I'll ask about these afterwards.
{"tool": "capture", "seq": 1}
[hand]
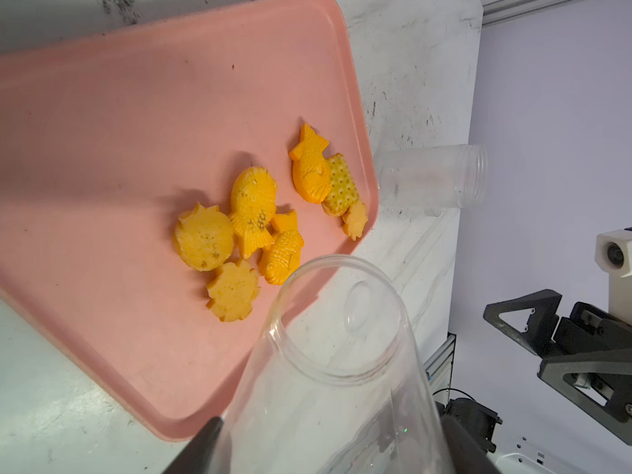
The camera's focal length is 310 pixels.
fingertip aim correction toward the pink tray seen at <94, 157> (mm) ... left 124; up 62
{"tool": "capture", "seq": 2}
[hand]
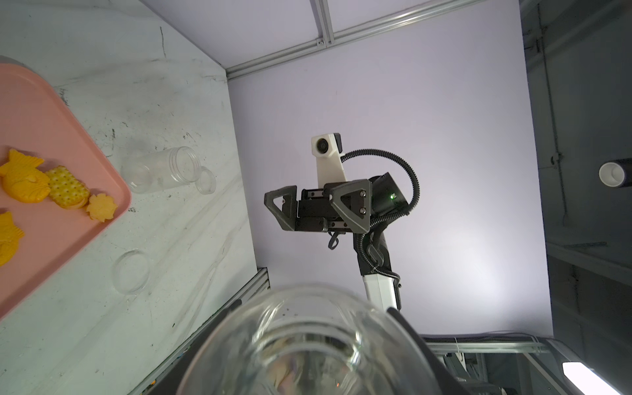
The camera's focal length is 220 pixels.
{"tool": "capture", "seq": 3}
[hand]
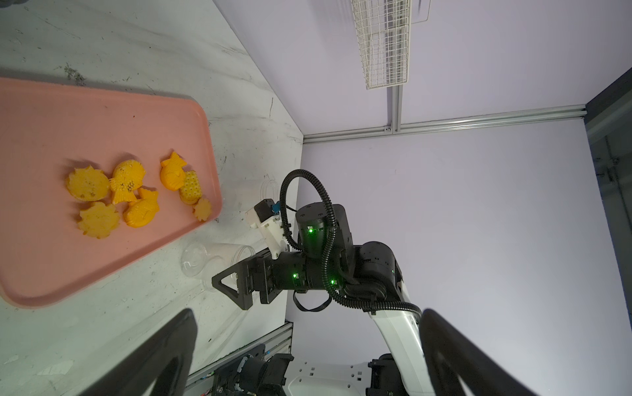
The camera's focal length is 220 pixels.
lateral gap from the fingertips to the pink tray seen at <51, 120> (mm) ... left 293
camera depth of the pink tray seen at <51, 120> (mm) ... 249
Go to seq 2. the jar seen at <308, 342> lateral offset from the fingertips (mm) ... left 1
